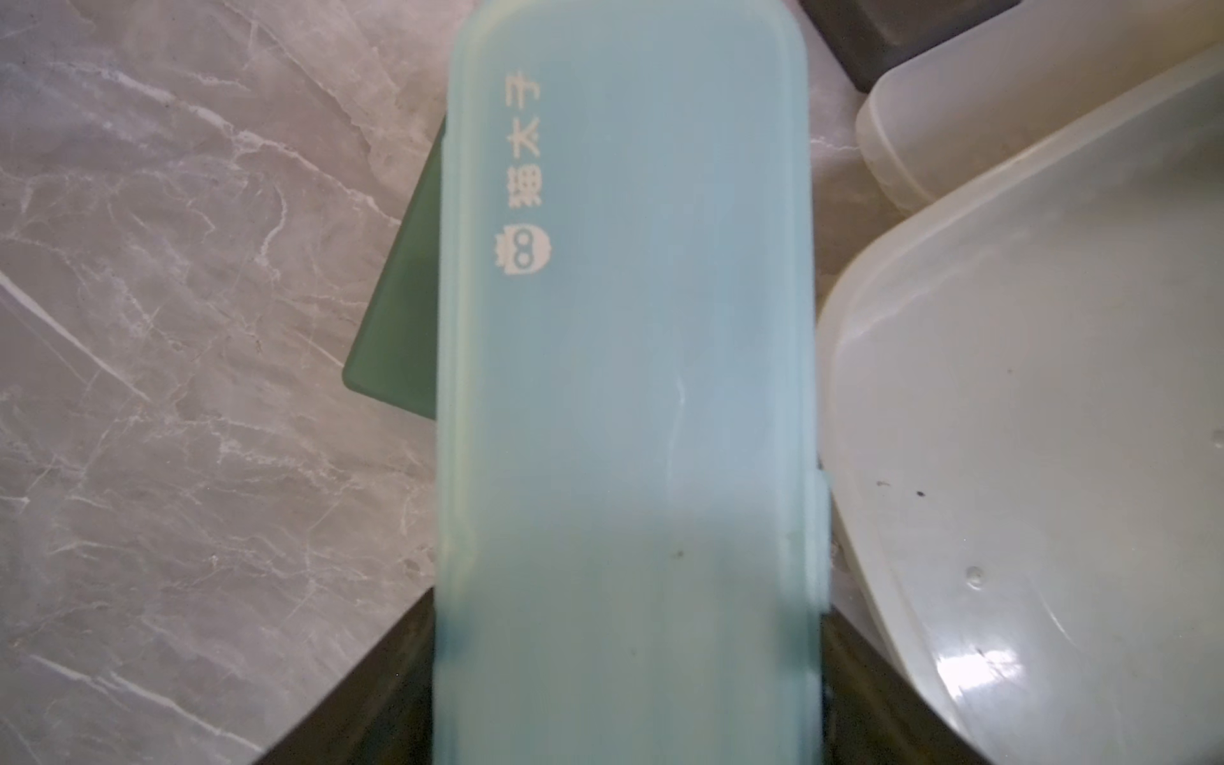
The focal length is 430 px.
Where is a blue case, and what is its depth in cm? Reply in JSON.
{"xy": [635, 495], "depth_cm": 7.5}
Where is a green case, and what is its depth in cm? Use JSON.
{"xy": [393, 354], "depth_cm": 17.9}
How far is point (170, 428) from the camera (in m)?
0.21
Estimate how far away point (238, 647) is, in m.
0.19
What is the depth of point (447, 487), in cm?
7.8
